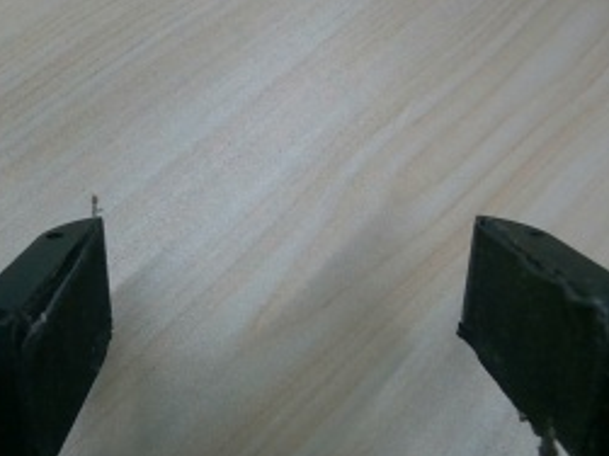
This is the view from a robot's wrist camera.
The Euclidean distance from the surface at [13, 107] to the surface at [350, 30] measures 3.6 in.
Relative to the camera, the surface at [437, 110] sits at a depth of 5.6 in.
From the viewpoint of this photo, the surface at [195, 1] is 5.5 in away.
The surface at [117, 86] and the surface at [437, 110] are 3.3 in apart.
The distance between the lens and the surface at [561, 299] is 2.9 in.
